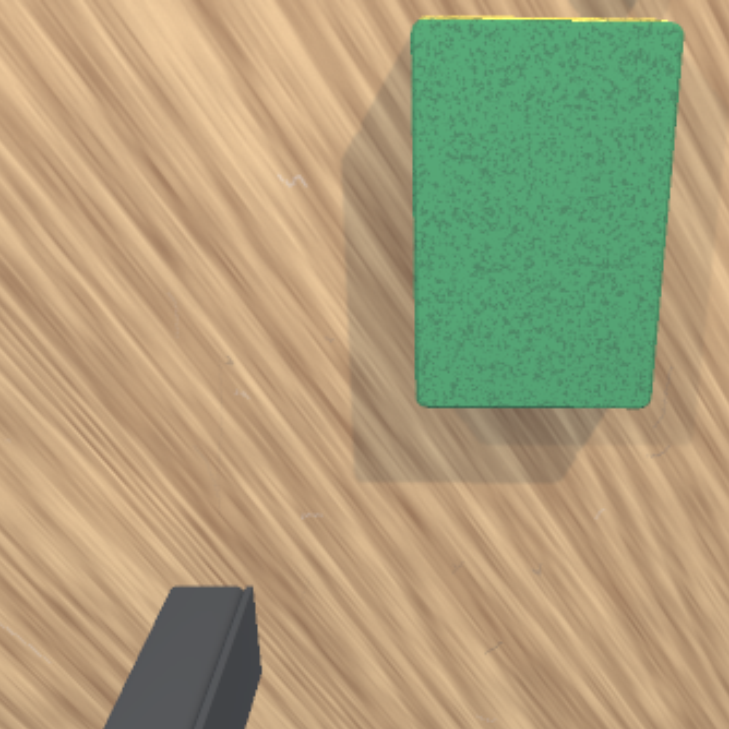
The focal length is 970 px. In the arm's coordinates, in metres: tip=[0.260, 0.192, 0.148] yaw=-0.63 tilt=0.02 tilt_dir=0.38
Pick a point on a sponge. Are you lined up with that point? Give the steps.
Sponge: at (540, 208)
Where the gripper would land: (504, 236)
Offset right in the image ≈ 0.009 m
Offset up in the image ≈ 0.006 m
Image right, in the arm's axes = (cos(yaw), sin(yaw)) = (cos(-0.63), sin(-0.63)) = (0.808, -0.589)
Image up, in the arm's axes = (-sin(yaw), cos(yaw)) = (0.589, 0.808)
Move = offset right × image right + offset up × image up = 0.009 × (0.808, -0.589) + 0.006 × (0.589, 0.808) = (0.011, 0.000) m
Target = tip + move = (0.260, 0.192) + (0.011, 0.000) = (0.271, 0.192) m
Length of the move = √(0.011² + 0.000²) = 0.011 m
Lined up (within 0.02 m)? 0.011 < 0.02, so yes
